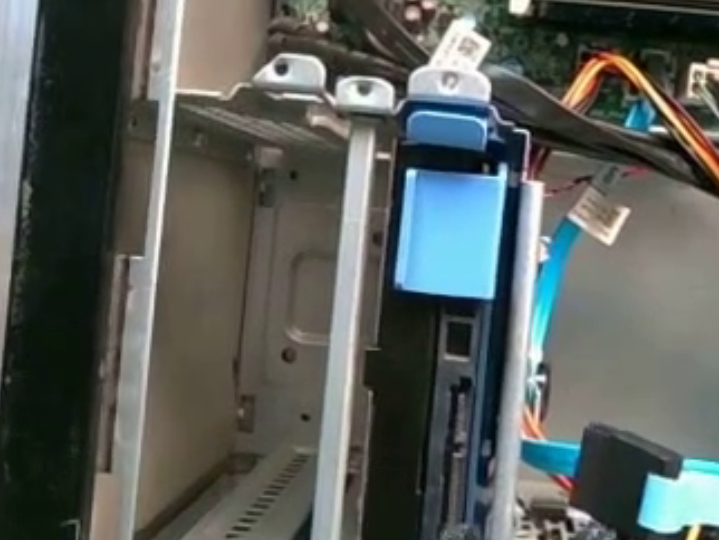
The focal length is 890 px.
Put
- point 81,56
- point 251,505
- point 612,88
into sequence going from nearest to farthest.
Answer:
point 81,56 < point 251,505 < point 612,88

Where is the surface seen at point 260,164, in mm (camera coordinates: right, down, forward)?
(-37, -41, 345)

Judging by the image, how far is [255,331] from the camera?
0.350m

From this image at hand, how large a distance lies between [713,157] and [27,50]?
0.872ft

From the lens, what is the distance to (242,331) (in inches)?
13.61

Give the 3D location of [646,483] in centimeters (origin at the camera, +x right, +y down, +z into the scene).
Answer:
(4.2, 3.1, 12.7)

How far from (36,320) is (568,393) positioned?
0.711ft

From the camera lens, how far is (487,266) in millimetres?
185

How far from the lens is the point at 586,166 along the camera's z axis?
27.6 cm

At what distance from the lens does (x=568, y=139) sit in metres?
0.263

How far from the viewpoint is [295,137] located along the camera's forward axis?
11.02 inches

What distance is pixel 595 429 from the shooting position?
13.6 centimetres

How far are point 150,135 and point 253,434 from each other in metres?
0.190

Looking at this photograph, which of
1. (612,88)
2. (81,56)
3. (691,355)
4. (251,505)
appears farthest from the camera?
(691,355)

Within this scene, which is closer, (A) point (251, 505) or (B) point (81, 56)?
(B) point (81, 56)

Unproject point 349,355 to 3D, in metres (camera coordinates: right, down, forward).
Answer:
(-0.002, 0.018, 0.192)

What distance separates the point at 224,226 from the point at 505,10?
12.7 centimetres

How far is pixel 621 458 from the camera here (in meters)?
0.131

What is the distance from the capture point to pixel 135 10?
0.581 ft

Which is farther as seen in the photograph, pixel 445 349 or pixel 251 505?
pixel 251 505

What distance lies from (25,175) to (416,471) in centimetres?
10.0

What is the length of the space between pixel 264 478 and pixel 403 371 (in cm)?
12.1

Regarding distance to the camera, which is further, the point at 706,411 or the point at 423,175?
the point at 706,411
